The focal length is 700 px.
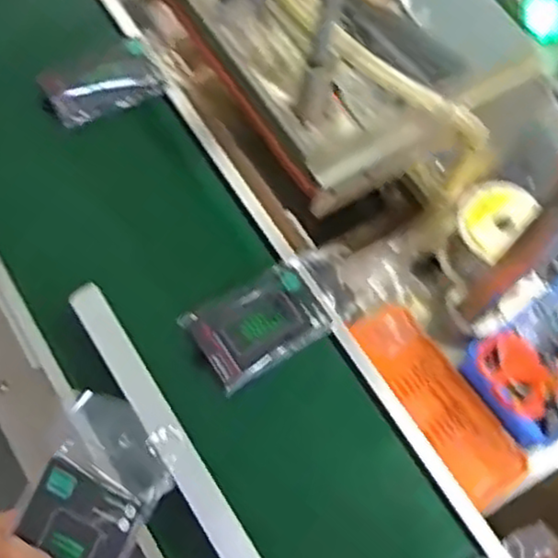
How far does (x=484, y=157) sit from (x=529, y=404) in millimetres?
273

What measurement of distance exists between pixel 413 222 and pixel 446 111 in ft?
0.783

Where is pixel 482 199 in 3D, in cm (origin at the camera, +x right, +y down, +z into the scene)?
(22.4, -8.6, 80.2)

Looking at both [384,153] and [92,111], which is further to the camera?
[92,111]

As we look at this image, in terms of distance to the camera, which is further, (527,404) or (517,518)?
(517,518)

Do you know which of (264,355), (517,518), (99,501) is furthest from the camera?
(517,518)

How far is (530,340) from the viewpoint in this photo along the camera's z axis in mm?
812

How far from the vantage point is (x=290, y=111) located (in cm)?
61.9

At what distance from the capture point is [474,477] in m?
0.765

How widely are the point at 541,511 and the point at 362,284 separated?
0.523 m

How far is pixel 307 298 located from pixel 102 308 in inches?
8.37

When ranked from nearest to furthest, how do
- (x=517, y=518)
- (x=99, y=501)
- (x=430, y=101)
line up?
(x=99, y=501) → (x=430, y=101) → (x=517, y=518)

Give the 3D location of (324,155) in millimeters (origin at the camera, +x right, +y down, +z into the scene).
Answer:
(37, -102, 595)

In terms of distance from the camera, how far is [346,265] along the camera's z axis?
833mm

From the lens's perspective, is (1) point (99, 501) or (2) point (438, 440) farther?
(2) point (438, 440)

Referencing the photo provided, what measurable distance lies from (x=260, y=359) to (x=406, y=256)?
248 millimetres

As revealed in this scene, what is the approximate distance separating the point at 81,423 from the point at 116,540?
19.7 cm

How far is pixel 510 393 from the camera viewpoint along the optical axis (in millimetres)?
737

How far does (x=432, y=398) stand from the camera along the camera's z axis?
802 mm

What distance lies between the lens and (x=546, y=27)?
473 mm

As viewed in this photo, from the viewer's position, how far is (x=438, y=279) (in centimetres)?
88.3

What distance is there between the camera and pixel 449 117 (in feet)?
2.008

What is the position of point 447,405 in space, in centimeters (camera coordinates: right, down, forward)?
(19.0, 14.4, 80.4)
